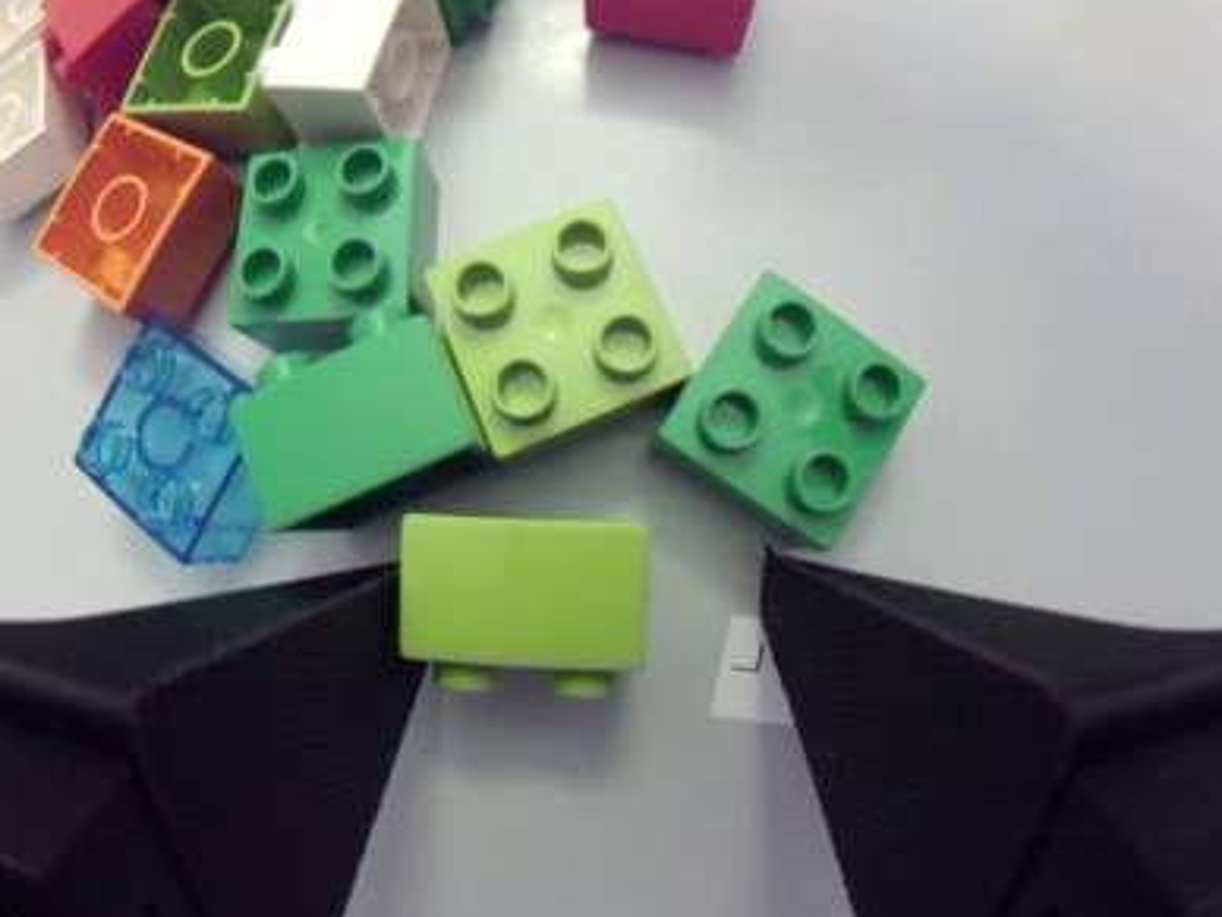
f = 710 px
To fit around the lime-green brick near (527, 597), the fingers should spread 1.9 cm.
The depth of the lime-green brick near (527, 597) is 8.3 cm.
